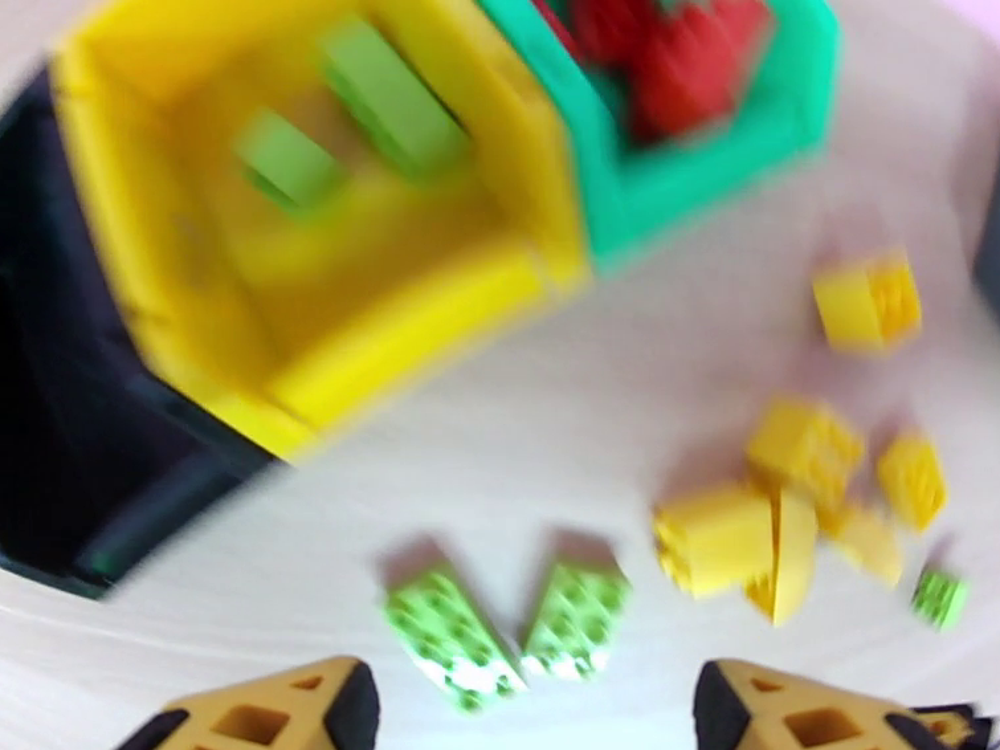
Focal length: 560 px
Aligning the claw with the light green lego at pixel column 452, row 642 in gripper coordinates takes 1.3 inches to the left and 3.5 inches down.
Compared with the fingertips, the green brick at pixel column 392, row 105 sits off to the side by 1.9 inches to the left.
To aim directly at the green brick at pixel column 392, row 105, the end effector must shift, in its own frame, up.
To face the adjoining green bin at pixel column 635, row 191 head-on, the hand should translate 1.2 inches to the right and 2.8 inches up.
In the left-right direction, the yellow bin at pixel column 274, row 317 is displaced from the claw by 3.9 inches to the left.
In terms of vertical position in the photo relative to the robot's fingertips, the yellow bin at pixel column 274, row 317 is further up.
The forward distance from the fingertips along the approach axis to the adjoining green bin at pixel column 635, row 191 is 4.7 inches.
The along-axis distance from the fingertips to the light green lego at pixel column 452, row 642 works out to 3.2 inches.
